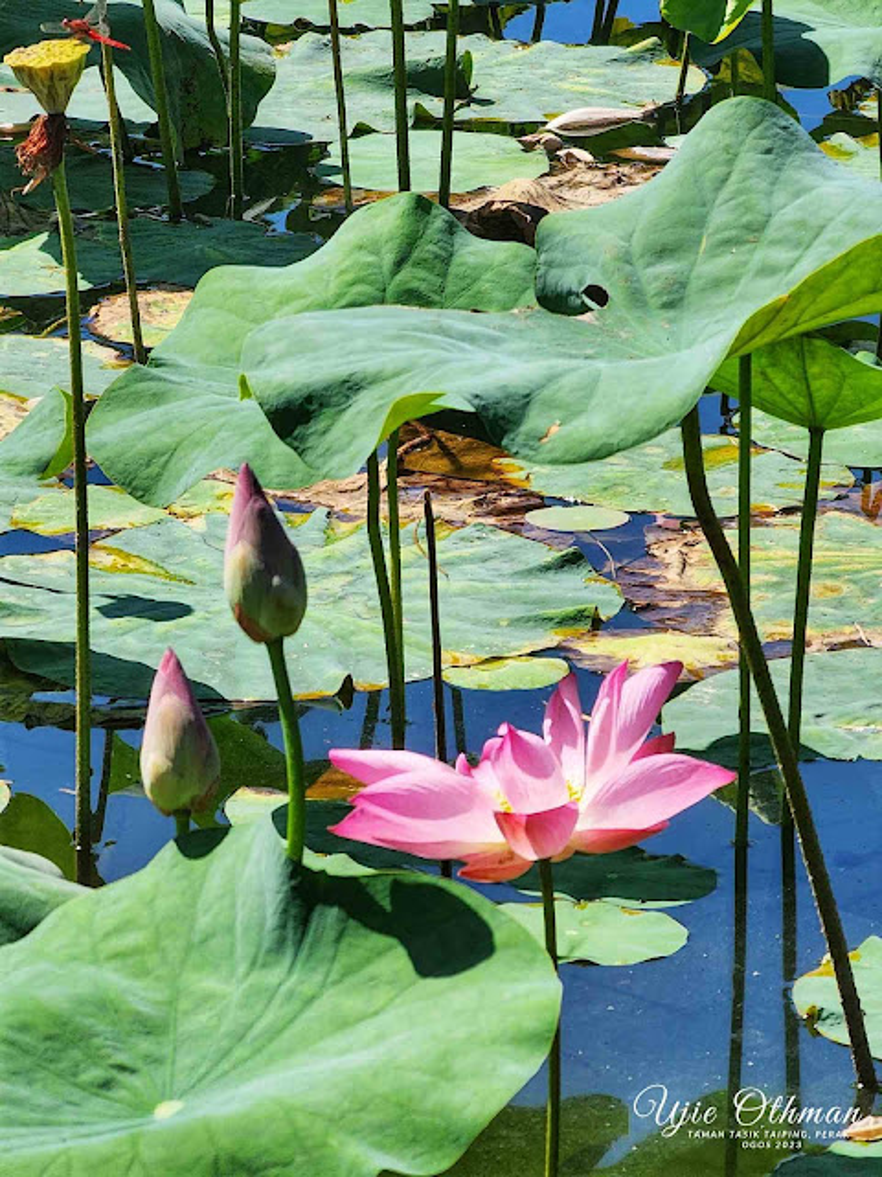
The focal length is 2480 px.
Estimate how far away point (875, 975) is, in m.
1.61
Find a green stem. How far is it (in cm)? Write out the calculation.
Position in the image: (79, 536)
Edges: (63, 160), (85, 878)
Span in pixels = sqrt((85 - 63)^2 + (878 - 160)^2) = 718 px
True span: about 46.7 cm
Depth = focal length * true span / span in pixels = 2480 * 46.7 / 718 = 161.3 cm
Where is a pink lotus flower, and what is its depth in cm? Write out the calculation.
Position in the image: (537, 784)
Edges: (331, 828), (732, 773)
Span in pixels = sqrt((732 - 331)^2 + (828 - 773)^2) = 405 px
True span: about 22.3 cm
Depth = focal length * true span / span in pixels = 2480 * 22.3 / 405 = 136.6 cm
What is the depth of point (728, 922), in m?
1.74
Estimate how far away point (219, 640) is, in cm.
210.4
